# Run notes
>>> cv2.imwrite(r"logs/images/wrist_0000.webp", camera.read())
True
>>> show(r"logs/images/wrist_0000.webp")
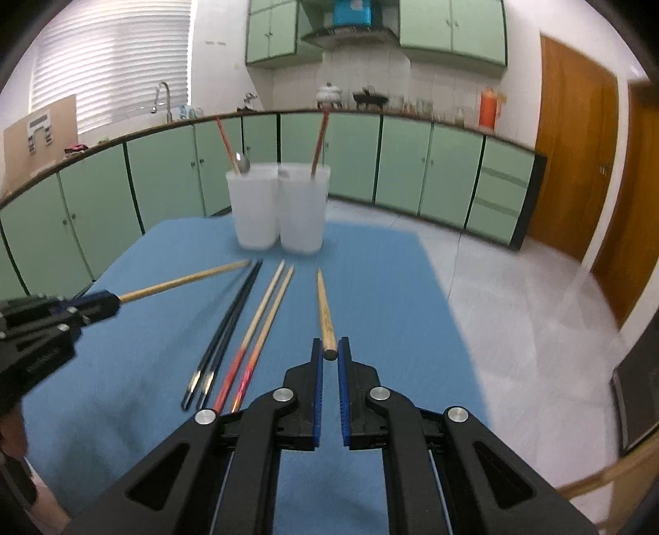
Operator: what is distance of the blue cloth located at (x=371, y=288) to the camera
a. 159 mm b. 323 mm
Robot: b
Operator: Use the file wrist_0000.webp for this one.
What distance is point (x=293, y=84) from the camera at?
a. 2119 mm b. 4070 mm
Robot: a
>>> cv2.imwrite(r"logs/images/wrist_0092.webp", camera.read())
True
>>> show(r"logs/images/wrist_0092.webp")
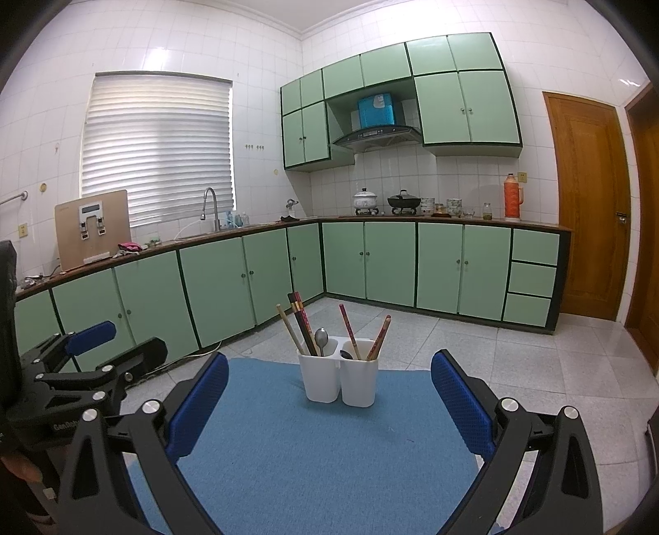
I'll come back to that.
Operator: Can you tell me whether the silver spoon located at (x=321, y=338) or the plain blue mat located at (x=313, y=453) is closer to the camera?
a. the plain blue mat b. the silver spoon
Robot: a
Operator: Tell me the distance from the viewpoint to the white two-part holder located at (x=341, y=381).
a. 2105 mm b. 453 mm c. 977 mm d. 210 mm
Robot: b
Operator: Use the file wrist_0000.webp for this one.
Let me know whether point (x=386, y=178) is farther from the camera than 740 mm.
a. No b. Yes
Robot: b
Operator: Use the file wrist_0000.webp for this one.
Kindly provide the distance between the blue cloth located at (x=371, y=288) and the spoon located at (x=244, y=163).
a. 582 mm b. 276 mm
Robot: b
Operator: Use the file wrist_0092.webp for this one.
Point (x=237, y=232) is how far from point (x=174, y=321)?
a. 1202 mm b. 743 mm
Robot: b
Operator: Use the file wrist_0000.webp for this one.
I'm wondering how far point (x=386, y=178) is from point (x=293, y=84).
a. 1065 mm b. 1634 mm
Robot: b
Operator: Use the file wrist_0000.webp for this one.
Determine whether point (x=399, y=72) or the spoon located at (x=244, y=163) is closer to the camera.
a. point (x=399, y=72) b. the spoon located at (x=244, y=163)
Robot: b
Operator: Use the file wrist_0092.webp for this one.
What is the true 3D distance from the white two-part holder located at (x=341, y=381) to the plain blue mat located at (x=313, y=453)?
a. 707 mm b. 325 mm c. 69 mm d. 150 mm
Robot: d
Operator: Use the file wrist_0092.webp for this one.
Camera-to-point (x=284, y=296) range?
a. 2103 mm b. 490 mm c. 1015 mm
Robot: a
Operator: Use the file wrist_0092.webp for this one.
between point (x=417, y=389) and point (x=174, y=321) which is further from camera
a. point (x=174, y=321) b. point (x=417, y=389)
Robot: a
